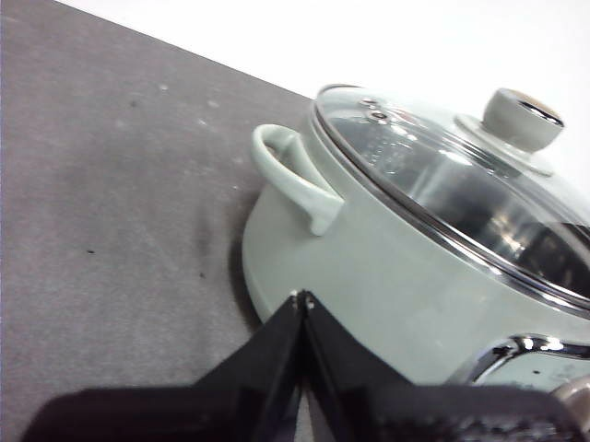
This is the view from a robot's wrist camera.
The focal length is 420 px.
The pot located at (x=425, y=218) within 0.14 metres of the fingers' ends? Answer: Yes
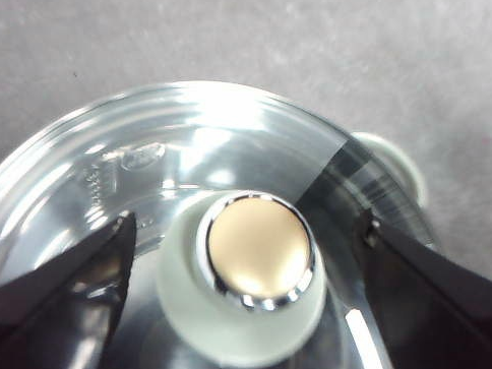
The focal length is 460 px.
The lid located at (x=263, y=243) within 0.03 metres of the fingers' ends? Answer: No
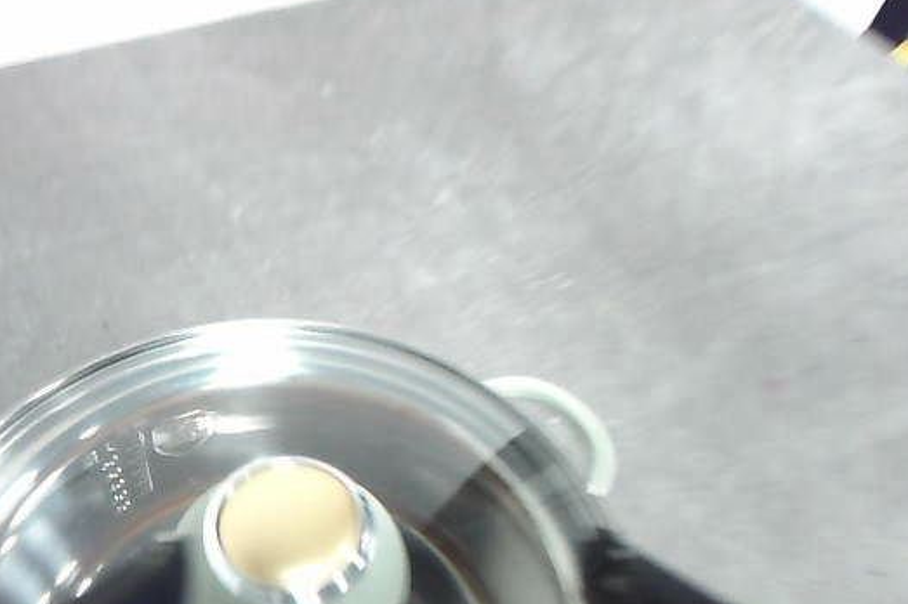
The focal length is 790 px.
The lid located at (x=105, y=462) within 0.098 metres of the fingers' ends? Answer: No
